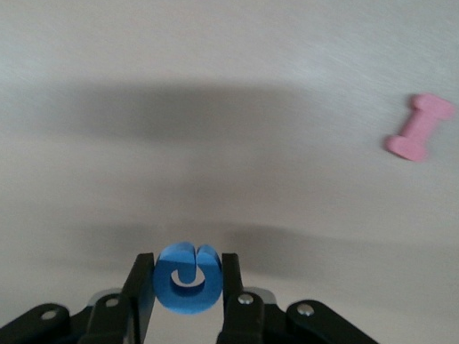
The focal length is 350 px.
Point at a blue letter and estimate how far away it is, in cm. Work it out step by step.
Position in the image: (185, 278)
Opposite edges: (187, 243), (187, 314)
Apparent size = 314 - 243 = 71 px
Real size ~ 2.9 cm
Distance from the camera = focal length * real size / apparent size = 350 * 2.9 / 71 = 14.3 cm
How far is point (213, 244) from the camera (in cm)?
19.6
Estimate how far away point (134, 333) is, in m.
0.121
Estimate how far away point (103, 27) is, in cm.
18.8
